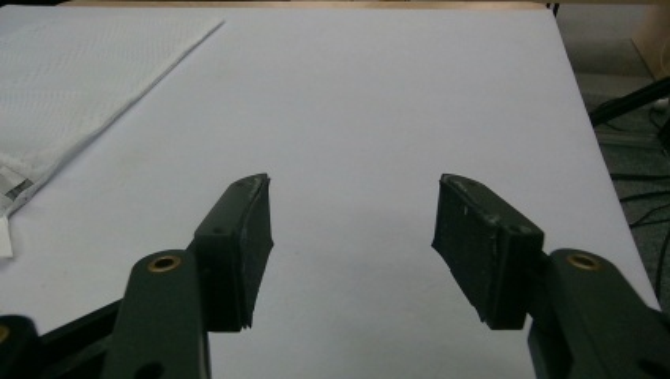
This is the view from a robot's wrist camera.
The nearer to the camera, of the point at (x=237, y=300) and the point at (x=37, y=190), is the point at (x=237, y=300).
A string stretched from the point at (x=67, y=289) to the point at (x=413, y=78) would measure 261 millimetres.
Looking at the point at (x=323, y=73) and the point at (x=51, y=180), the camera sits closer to the point at (x=51, y=180).
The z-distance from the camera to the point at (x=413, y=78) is 273 millimetres.
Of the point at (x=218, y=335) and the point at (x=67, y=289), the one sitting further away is the point at (x=67, y=289).
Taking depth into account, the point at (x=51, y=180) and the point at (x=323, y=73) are 216 millimetres apart.
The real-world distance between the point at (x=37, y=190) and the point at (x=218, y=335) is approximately 180 millimetres.
